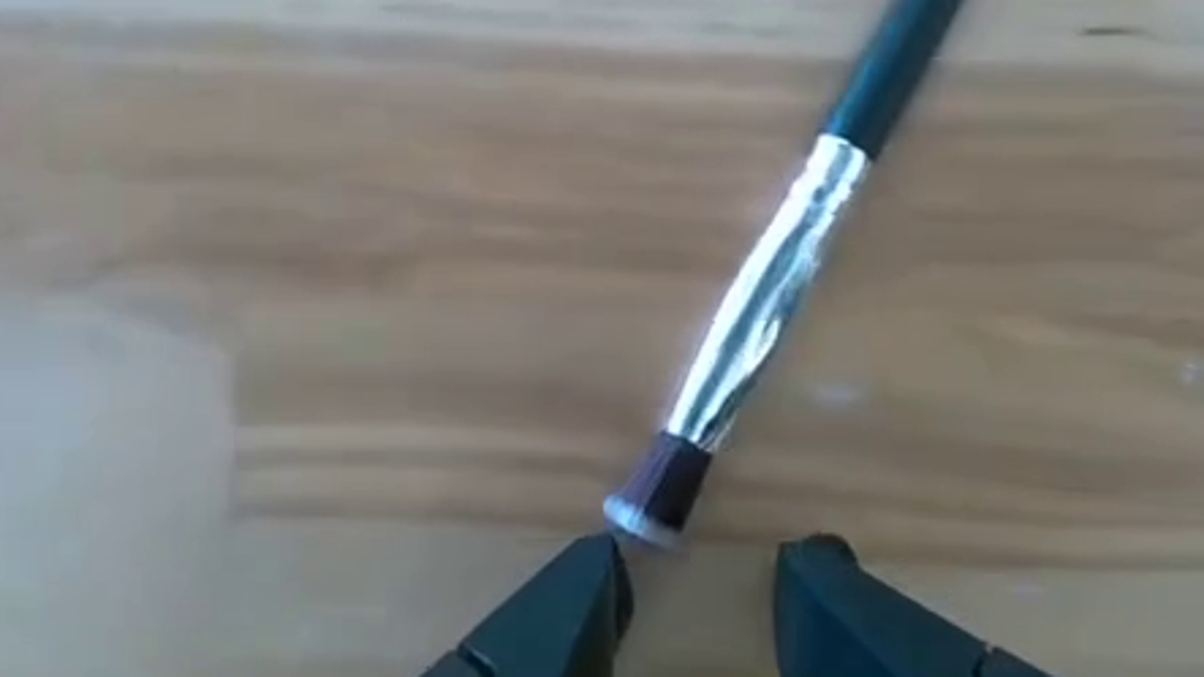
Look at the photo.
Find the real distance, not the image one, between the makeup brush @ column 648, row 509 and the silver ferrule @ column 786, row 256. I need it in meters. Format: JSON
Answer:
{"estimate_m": 0.033}
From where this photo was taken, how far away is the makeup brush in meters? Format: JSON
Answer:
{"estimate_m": 0.100}
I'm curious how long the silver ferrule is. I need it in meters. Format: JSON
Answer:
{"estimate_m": 0.038}
